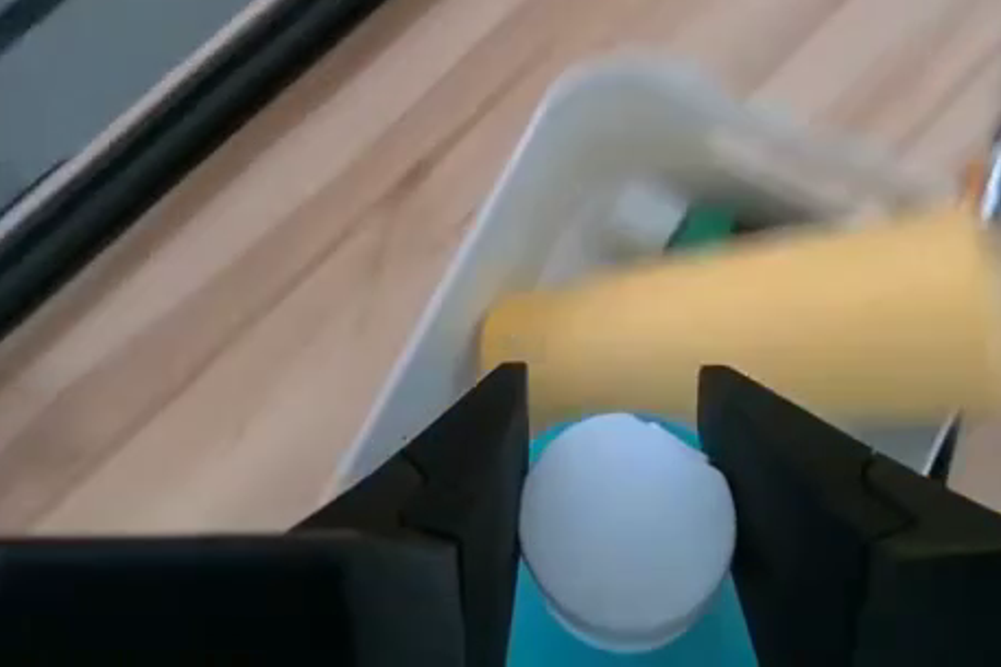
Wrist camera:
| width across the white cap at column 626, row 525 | 1.0 inches |
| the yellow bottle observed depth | 6.4 inches |
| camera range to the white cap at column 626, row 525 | 3.4 inches |
